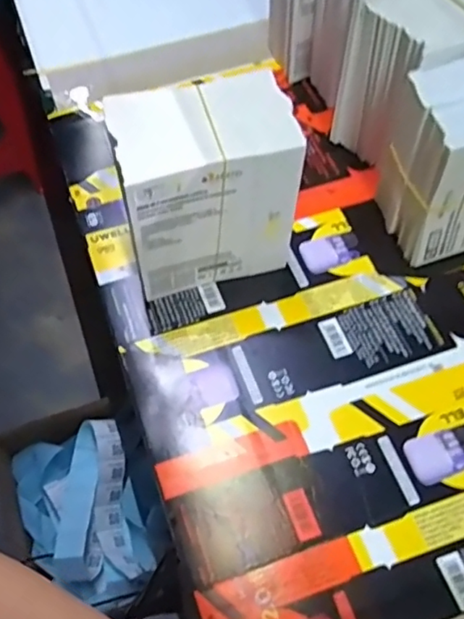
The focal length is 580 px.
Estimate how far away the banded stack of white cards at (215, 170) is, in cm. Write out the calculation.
Edges: (187, 82), (233, 279)
Real span: about 14.0 cm
Span in the image = sqrt((233 - 187)^2 + (279 - 82)^2) = 202 px
Depth = focal length * real span / span in the image = 580 * 14.0 / 202 = 40.2 cm
